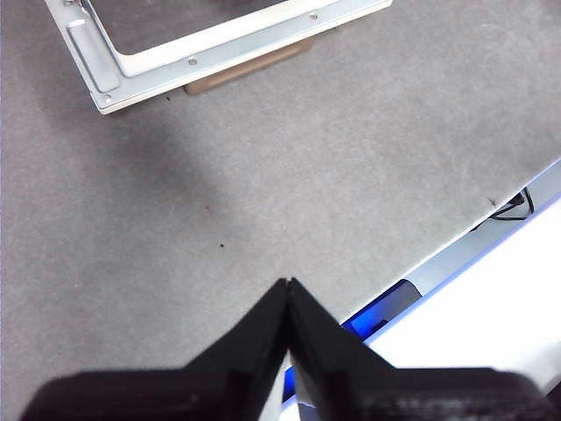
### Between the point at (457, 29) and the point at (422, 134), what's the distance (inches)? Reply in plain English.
They're about 5.6 inches apart.

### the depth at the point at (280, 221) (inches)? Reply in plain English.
It's about 13.9 inches away.

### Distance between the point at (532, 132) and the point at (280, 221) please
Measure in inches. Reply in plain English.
They're about 11.5 inches apart.

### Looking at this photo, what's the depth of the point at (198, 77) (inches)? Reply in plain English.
Roughly 13.1 inches.

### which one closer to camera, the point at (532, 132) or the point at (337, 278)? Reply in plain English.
It's the point at (337, 278).

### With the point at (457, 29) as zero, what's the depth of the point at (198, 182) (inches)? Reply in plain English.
Around -3.7 inches, I think.

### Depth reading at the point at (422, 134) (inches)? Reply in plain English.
It's about 15.8 inches away.

